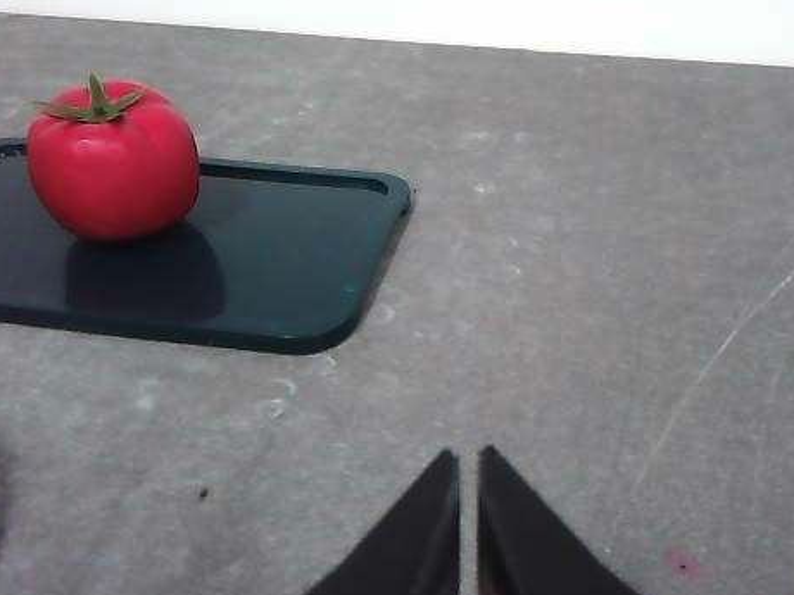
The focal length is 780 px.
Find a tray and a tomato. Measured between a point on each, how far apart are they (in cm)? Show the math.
Tray: at (271, 263), depth ≈ 37.8 cm
Tomato: at (114, 169), depth ≈ 35.1 cm
Offset across the image ≈ 7.5 cm
Depth offset = 37.8 - 35.1 = 2.7 cm
Distance = √(offset across the image² + depth offset²) = √(7.5² + 2.7²) = 8.0 cm
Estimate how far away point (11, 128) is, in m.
0.511
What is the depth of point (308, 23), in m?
0.703
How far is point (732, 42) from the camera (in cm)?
66.7
